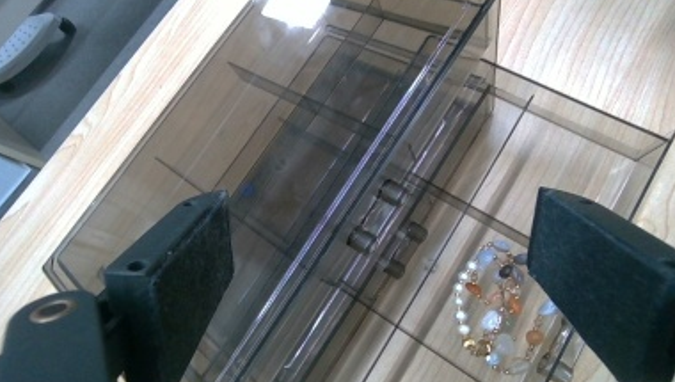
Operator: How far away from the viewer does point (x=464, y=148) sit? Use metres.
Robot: 0.249m
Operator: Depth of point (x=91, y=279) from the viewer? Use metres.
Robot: 0.202m
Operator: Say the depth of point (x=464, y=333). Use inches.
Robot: 7.6in
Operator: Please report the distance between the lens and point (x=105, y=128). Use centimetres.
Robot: 38.1cm
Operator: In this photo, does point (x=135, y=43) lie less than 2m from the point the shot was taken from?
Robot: Yes
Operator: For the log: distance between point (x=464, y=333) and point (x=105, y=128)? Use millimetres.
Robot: 373mm
